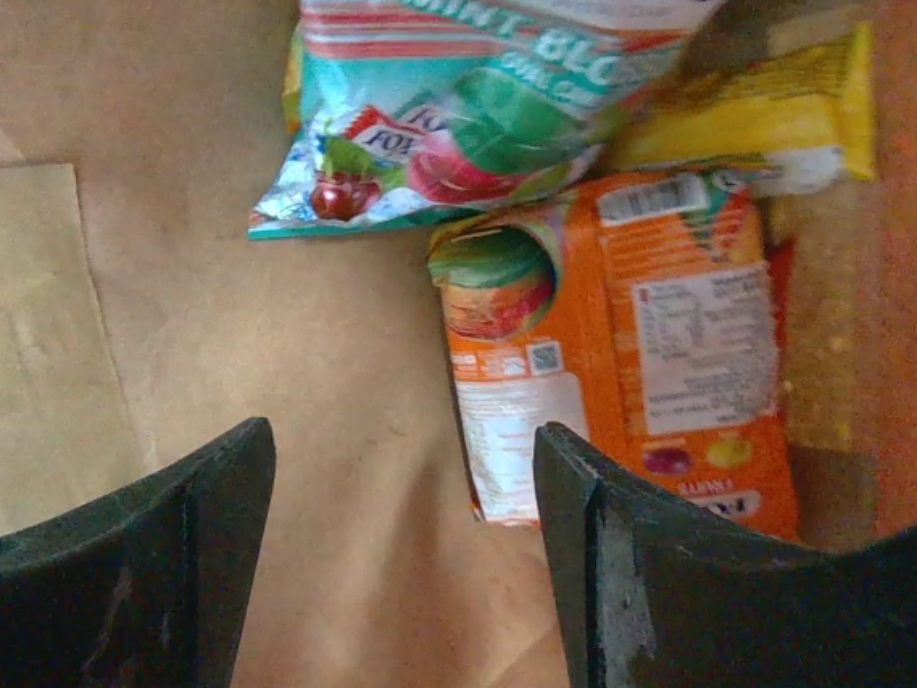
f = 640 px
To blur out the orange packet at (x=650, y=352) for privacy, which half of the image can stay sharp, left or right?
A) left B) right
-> A
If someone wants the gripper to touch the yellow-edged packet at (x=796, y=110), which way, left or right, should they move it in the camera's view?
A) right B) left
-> A
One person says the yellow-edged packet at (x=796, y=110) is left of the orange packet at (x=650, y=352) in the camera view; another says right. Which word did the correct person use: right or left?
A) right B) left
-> A
